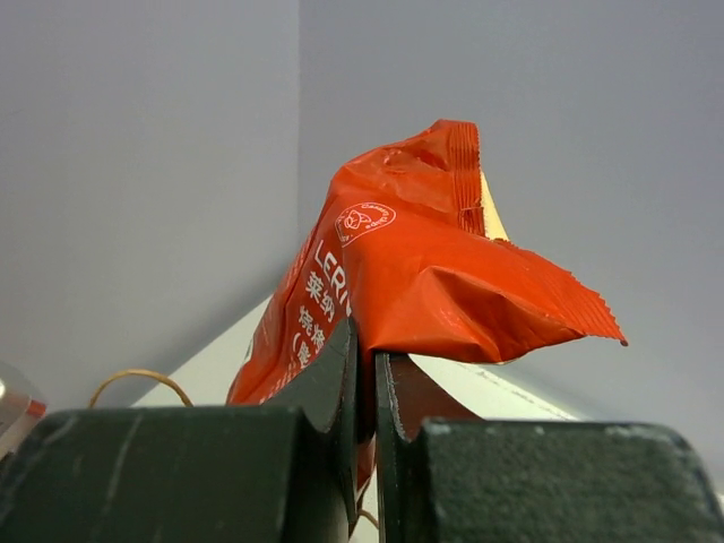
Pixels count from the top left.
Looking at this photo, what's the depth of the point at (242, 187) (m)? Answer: 0.731 m
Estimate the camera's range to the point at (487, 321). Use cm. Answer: 11.5 cm
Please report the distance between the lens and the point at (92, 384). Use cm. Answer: 63.7 cm
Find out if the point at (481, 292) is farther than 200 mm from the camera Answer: no
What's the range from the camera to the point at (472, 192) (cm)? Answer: 16.4 cm
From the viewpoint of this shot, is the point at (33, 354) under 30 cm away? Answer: no
